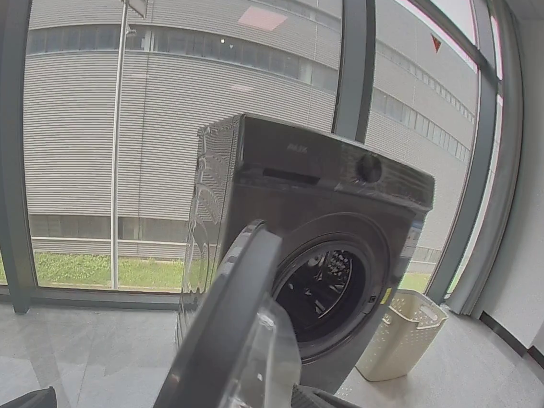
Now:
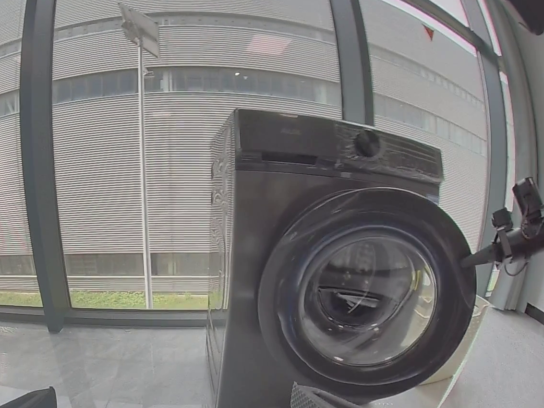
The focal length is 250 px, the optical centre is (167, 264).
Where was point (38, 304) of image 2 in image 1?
[2, 278]
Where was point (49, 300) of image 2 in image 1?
[14, 277]
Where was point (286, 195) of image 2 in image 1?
[281, 213]
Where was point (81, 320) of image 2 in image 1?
[48, 301]
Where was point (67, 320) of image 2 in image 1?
[34, 300]
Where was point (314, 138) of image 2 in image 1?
[320, 158]
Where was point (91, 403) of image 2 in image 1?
[64, 394]
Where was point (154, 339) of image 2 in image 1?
[124, 322]
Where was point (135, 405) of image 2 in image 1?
[107, 395]
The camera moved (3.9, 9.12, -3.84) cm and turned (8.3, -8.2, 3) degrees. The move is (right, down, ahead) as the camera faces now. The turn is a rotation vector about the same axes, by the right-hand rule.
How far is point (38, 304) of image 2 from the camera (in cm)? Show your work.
In image 1: (2, 278)
Lens distortion: too large to triangulate
Depth ≈ 131.5 cm
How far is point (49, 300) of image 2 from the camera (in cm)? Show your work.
In image 1: (14, 277)
Lens distortion: too large to triangulate
Depth ≈ 113.4 cm
